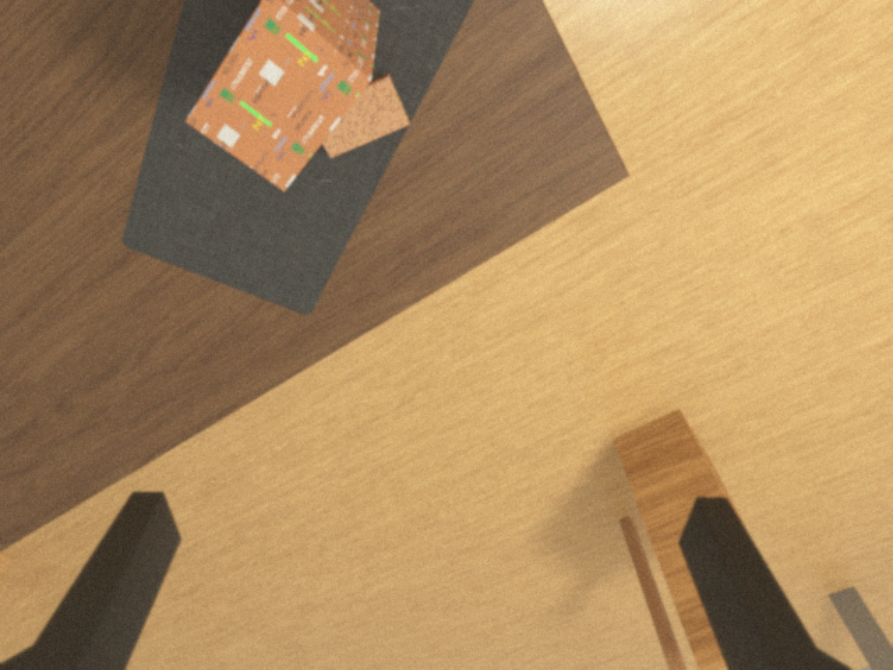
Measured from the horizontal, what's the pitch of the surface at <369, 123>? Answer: Approx. 0 degrees
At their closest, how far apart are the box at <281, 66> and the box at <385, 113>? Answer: Approx. 1.0 cm
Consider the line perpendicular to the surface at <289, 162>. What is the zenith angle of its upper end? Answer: Approx. 0 degrees
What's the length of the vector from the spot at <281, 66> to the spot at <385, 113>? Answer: Approx. 25.3 cm
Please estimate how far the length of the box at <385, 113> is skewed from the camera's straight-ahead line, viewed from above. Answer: Approx. 73 degrees
